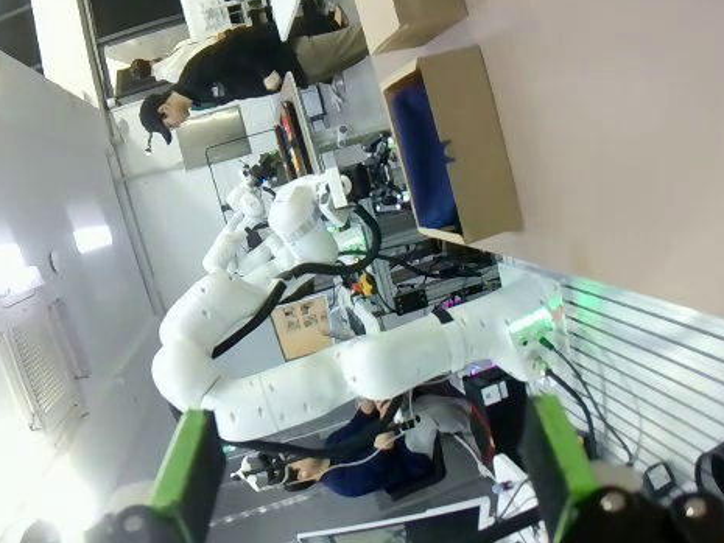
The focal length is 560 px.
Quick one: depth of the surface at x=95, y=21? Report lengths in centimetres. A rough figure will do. 504 cm
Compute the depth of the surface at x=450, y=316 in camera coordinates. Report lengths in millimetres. 995 mm
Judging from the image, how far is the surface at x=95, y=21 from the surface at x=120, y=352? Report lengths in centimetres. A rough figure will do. 353 cm
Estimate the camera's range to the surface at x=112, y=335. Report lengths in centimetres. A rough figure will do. 399 cm
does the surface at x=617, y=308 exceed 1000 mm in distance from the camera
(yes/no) no
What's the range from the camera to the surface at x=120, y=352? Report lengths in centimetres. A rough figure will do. 404 cm
